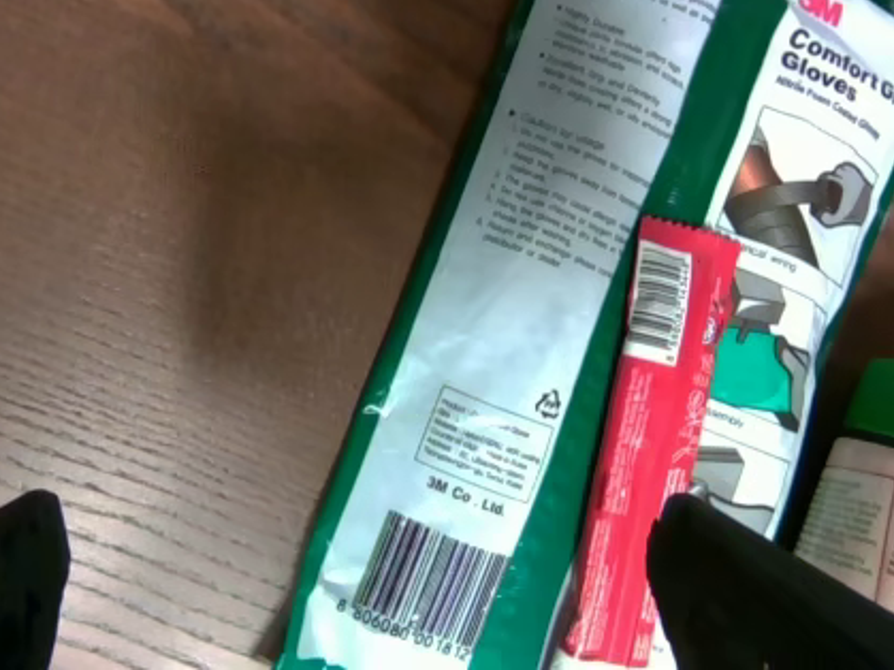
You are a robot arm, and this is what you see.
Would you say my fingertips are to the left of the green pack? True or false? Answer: true
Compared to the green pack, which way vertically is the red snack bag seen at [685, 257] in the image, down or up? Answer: down
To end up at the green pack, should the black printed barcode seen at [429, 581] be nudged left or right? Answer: right
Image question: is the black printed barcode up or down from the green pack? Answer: down
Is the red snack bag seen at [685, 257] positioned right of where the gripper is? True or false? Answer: true
